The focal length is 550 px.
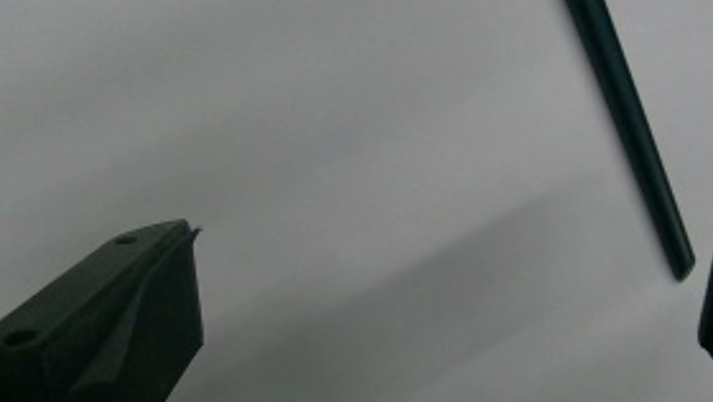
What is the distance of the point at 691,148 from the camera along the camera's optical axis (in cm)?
13.2

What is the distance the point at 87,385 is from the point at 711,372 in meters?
0.135

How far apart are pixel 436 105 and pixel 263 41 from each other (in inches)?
1.68

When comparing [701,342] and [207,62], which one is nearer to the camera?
[701,342]

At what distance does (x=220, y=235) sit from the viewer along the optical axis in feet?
0.412

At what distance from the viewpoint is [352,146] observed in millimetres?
129

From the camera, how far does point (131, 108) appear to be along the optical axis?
0.419ft

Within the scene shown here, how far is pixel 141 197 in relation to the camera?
0.413ft

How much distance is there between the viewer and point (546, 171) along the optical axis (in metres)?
0.130

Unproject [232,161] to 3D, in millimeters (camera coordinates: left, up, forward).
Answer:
(27, 9, 127)

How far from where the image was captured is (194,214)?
0.126 metres

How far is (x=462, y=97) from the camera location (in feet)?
0.430

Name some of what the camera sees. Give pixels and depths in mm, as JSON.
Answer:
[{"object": "paintbrush", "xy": [617, 103], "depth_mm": 130}]

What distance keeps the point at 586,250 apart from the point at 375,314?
0.174 ft

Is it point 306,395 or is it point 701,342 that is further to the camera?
point 306,395

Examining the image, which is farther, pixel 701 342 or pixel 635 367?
pixel 635 367

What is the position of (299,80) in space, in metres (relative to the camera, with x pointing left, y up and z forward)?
(0.013, 0.028, 0.130)
